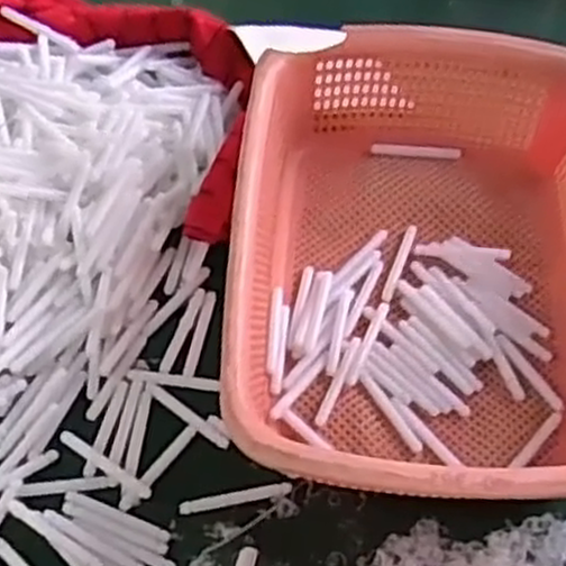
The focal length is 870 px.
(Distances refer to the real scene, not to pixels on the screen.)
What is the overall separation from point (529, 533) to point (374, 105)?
284 millimetres

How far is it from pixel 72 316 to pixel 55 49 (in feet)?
0.671

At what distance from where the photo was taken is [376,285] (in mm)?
523

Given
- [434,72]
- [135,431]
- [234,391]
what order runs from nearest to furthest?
1. [234,391]
2. [135,431]
3. [434,72]

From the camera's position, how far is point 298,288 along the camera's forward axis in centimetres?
52.3

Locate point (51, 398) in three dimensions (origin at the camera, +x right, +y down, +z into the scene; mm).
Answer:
(-126, 63, 474)

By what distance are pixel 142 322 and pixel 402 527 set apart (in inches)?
7.45

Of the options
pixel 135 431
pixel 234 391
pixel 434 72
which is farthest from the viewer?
pixel 434 72

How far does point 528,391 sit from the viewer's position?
48.1cm

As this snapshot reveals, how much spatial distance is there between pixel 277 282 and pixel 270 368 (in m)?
0.062

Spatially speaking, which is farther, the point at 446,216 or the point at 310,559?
the point at 446,216

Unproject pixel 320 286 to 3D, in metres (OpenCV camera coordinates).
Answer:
(0.022, 0.003, 0.518)

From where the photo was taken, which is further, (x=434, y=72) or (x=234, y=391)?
(x=434, y=72)

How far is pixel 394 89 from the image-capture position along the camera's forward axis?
564 millimetres

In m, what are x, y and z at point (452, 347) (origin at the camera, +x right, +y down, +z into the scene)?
(0.097, 0.037, 0.497)

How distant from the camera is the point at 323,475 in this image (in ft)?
1.265

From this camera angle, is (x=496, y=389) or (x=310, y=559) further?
(x=496, y=389)

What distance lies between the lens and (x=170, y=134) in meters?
0.565

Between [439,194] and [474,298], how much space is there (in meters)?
0.080

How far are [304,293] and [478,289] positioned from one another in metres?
0.105

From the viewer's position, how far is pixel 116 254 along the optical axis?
20.35 inches

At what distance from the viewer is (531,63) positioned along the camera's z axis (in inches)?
21.25

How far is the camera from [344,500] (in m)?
0.450
